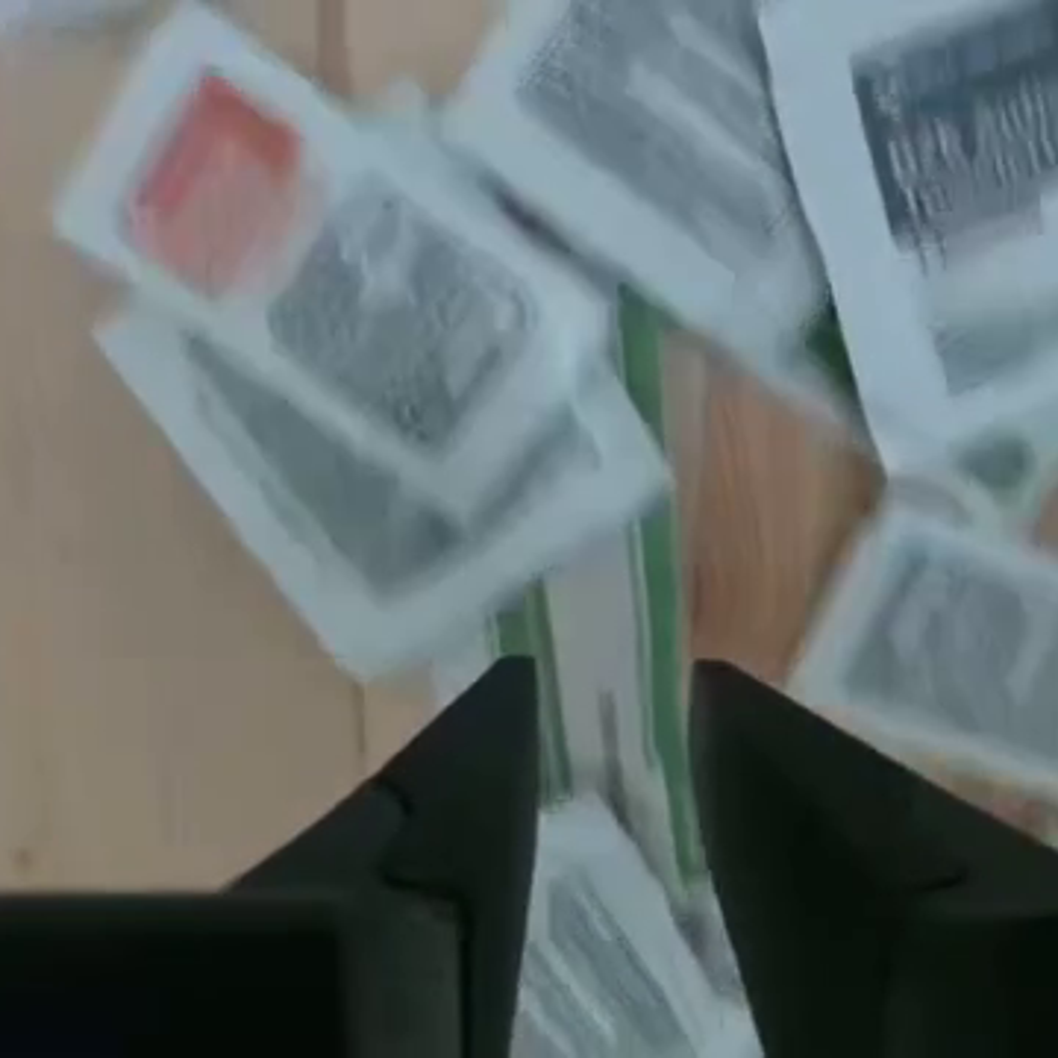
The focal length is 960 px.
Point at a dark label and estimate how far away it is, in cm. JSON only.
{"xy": [1024, 92], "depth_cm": 10.9}
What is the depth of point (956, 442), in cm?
11.9
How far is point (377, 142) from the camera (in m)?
0.111
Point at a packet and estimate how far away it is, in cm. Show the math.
Pixel: (377, 298)
Edges: (113, 110), (547, 422)
Size in the image = sqrt((547 - 113)**2 + (422 - 110)**2) = 535 px
True size ~ 6.3 cm
Distance = focal length * true size / size in the image = 960 * 6.3 / 535 = 11.3 cm
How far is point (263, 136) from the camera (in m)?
0.111
